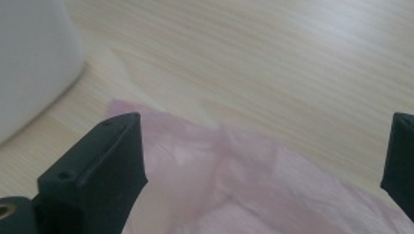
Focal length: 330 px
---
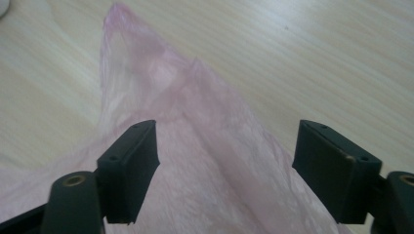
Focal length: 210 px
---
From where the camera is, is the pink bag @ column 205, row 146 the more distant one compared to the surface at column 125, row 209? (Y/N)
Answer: Y
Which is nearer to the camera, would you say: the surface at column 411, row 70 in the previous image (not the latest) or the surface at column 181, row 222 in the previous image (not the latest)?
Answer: the surface at column 181, row 222 in the previous image (not the latest)
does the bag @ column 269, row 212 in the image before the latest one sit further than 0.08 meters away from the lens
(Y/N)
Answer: Y
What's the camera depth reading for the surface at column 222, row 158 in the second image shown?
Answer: 0.160 meters
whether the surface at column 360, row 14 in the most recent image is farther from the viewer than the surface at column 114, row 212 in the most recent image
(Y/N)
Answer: Y
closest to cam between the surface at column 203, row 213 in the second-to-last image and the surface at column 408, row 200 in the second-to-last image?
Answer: the surface at column 408, row 200 in the second-to-last image
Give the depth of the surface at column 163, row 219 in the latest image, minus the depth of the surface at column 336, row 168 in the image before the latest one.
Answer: -0.065 meters
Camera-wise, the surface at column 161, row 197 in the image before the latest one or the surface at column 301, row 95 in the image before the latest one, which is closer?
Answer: the surface at column 161, row 197 in the image before the latest one
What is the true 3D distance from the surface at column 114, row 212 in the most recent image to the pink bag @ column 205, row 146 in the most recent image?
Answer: 0.098 meters
